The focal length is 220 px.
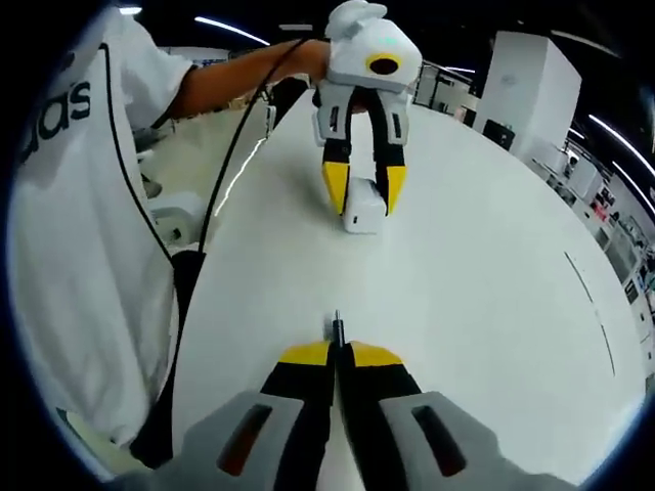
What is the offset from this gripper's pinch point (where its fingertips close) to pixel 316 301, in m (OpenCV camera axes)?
(-0.028, -0.018, 0.024)

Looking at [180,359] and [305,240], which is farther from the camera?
[305,240]

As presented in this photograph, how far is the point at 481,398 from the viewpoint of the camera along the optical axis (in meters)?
0.103

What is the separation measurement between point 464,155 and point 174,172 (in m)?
2.499

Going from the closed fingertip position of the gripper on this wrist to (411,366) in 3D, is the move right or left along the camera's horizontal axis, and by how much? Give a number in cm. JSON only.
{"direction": "right", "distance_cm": 3.7}

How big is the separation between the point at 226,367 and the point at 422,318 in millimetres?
143

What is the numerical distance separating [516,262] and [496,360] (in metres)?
0.151

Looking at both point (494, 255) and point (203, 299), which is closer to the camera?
point (203, 299)

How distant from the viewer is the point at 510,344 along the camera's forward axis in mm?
134

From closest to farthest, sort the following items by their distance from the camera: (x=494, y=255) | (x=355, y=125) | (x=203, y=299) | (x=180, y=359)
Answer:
(x=180, y=359) → (x=203, y=299) → (x=494, y=255) → (x=355, y=125)

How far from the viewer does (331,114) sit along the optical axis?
0.556ft

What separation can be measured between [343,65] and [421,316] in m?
0.213

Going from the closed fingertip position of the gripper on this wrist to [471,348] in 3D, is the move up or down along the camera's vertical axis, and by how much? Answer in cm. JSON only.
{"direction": "down", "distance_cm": 2.2}

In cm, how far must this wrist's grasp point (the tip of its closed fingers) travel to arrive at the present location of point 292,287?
6.1

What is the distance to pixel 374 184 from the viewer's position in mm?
213

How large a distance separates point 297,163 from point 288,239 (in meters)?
0.167

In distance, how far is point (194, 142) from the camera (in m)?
2.292

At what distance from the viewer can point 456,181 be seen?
34.4 cm

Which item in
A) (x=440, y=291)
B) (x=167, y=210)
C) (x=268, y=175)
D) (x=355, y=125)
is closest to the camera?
(x=440, y=291)

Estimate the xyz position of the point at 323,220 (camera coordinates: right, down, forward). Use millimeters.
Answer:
(-16, -29, 216)

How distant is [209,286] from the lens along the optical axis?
0.146 metres

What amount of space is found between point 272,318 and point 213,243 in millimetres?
97

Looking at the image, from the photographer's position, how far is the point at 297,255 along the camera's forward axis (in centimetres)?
18.0

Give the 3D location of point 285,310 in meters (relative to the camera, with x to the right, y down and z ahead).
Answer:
(-0.038, 0.043, 0.144)

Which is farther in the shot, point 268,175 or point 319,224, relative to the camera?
point 268,175

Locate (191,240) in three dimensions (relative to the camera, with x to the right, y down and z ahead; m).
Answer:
(-0.312, -0.017, 0.377)

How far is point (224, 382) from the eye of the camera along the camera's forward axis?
10.1 centimetres
